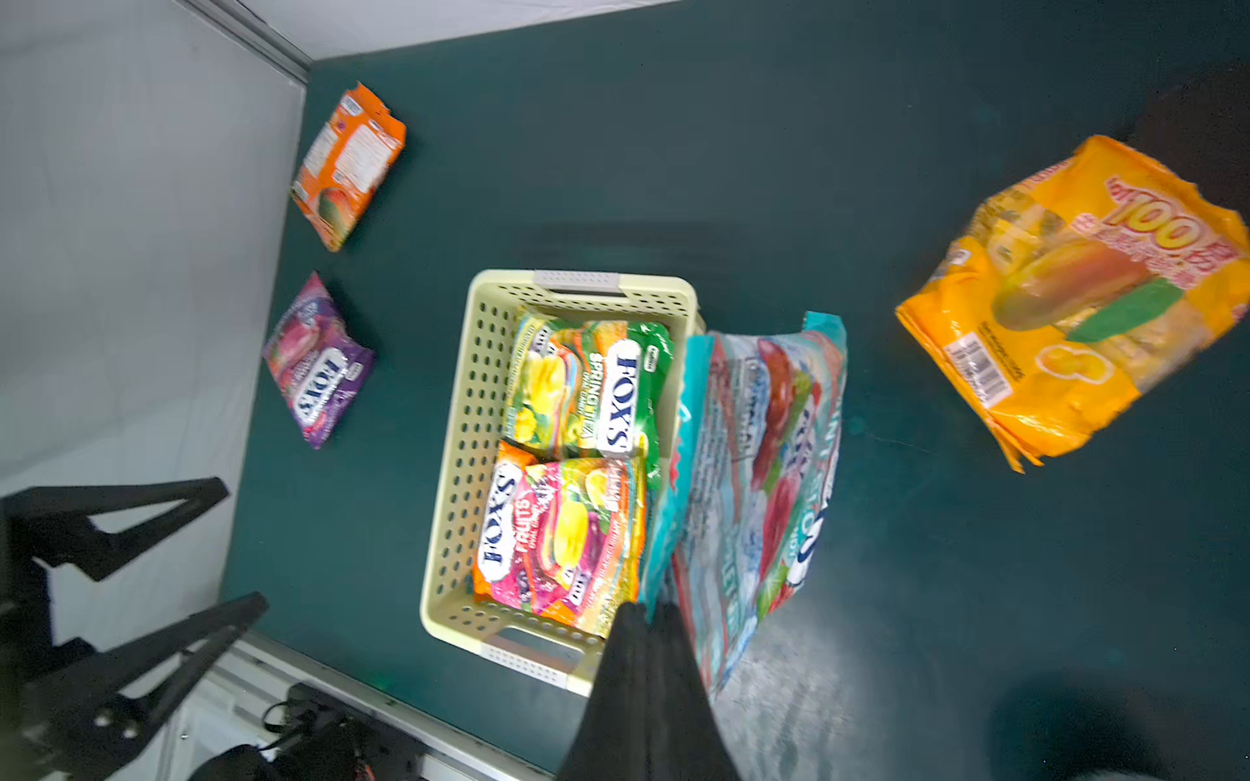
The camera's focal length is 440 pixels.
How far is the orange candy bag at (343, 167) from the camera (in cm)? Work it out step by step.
Actual span ≈ 17.1 cm
Opposite edges: (310, 221), (383, 104)
Apparent span = √((383 − 310)² + (221 − 104)²) = 138 px
Depth = focal length × actual span / apparent span = 440 × 17.1 / 138 = 54.5 cm
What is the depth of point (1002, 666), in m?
0.315
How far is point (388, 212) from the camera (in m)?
0.564
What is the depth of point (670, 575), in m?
0.090
